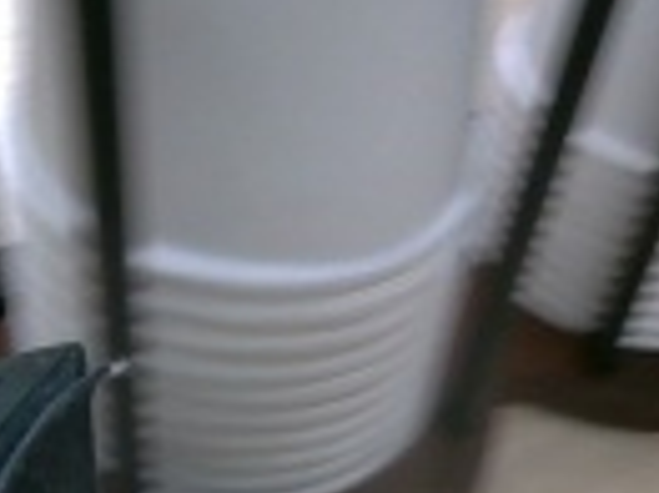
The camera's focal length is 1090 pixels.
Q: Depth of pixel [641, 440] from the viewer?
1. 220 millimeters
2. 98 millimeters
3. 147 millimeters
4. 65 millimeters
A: 1. 220 millimeters
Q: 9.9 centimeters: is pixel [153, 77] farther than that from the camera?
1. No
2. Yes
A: 2. Yes
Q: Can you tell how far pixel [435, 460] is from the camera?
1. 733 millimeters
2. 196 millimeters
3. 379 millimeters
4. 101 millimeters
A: 2. 196 millimeters
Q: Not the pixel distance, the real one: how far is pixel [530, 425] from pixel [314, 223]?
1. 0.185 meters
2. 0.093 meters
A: 2. 0.093 meters
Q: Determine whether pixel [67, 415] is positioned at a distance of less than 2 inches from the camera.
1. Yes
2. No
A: 2. No
